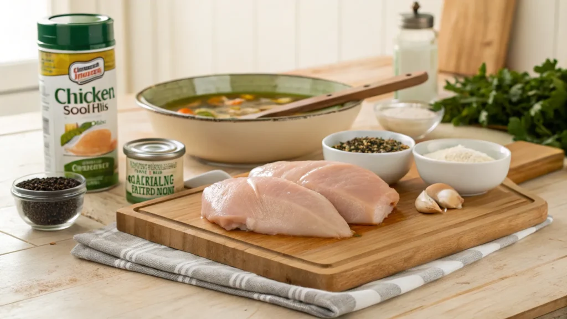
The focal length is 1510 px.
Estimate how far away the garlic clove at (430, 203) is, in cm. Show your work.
Edge pixels: (421, 192), (441, 212)
Physical size ≈ 3.2 cm
Size in the image = √((441 - 421)² + (212 - 192)²) = 28 px
Distance = focal length · physical size / size in the image = 1510 · 3.2 / 28 = 172.6 cm
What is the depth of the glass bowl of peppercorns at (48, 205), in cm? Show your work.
Edge pixels: (10, 191), (86, 191)
Physical size ≈ 8.3 cm
Size in the image = 86 - 10 = 76 px
Distance = focal length · physical size / size in the image = 1510 · 8.3 / 76 = 164.9 cm
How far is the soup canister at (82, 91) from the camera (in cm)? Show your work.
Edge pixels: (83, 13), (88, 191)
Physical size ≈ 20.2 cm
Size in the image = √((88 - 83)² + (191 - 13)²) = 178 px
Distance = focal length · physical size / size in the image = 1510 · 20.2 / 178 = 171.4 cm
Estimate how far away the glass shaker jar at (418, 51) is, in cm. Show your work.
Edge pixels: (415, 1), (415, 101)
Physical size ≈ 14.5 cm
Size in the image = 101 - 1 = 100 px
Distance = focal length · physical size / size in the image = 1510 · 14.5 / 100 = 218.9 cm
